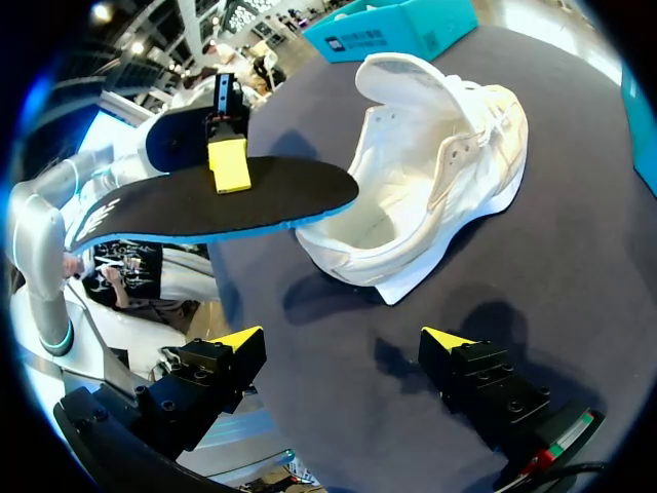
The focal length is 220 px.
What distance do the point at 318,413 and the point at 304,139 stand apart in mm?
469

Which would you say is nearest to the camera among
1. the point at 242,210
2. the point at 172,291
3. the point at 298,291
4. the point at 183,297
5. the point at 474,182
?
the point at 242,210

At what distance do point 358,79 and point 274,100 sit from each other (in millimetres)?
677

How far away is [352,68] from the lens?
0.392 metres

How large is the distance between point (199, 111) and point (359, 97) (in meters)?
0.311

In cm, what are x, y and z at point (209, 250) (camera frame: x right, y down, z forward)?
(-35.4, -0.6, 49.7)

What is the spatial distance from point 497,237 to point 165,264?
5.107 ft

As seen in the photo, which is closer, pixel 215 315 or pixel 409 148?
pixel 409 148

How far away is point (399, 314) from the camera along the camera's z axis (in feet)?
0.680

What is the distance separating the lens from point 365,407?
195mm

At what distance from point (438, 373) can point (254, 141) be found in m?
0.675

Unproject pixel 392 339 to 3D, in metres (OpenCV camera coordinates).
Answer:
(0.051, 0.089, 0.204)

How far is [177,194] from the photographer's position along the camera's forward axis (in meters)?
0.100

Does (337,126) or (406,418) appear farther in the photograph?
(337,126)

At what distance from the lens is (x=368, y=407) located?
0.634ft

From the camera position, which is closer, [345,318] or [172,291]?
[345,318]

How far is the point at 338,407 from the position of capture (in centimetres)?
21.1

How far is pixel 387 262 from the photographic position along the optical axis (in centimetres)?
14.6

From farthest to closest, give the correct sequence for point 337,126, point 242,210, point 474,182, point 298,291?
point 337,126, point 298,291, point 474,182, point 242,210

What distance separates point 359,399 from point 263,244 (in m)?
0.285

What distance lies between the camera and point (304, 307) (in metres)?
0.275

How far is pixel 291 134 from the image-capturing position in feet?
1.394

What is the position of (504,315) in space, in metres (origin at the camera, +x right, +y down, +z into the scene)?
(0.147, 0.058, 0.151)
